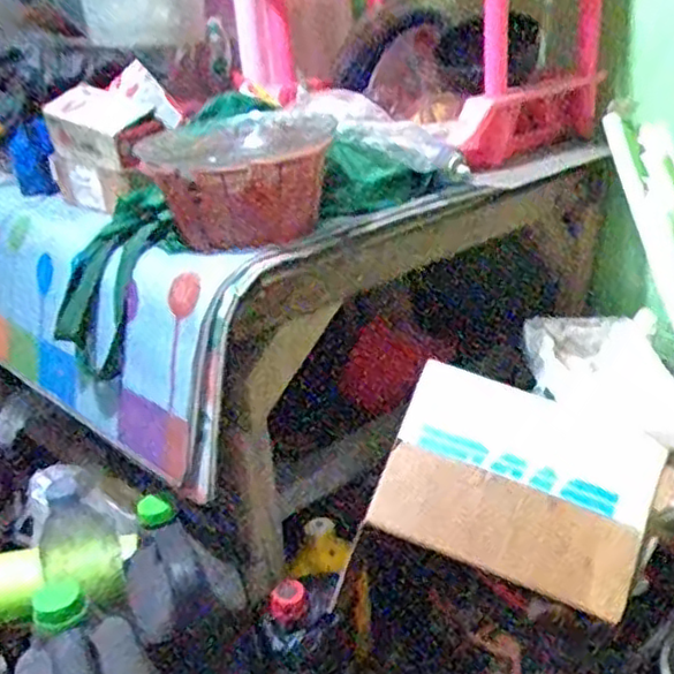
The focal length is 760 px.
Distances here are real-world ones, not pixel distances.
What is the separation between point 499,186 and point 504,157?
0.412 feet

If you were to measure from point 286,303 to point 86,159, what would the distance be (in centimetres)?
42.4

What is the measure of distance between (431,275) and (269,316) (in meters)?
0.28

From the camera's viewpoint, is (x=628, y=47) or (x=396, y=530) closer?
(x=396, y=530)

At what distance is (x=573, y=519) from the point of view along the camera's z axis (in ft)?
2.42

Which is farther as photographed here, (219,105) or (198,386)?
(219,105)

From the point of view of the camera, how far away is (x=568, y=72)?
3.571 ft

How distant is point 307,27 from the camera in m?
1.24

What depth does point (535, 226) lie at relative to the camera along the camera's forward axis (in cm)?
106.0

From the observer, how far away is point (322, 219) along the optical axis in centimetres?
85.8

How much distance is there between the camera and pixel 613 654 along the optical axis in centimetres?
82.8

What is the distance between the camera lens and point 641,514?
744 millimetres

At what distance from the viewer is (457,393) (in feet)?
2.69

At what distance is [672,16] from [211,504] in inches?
35.08

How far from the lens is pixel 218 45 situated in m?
1.25

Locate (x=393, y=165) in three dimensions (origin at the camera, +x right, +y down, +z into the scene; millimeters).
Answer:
(66, -198, 875)

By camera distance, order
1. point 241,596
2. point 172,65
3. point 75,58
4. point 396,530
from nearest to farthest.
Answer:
point 396,530 → point 241,596 → point 75,58 → point 172,65

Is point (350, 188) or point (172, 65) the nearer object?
point (350, 188)

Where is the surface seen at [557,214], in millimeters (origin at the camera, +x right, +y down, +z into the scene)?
(317, -175, 1075)

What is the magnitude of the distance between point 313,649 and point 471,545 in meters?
0.28

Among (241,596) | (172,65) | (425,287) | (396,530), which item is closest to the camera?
(396,530)

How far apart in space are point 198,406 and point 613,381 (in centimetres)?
62.5

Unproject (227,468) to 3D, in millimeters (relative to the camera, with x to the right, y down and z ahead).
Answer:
(-123, 149, 860)
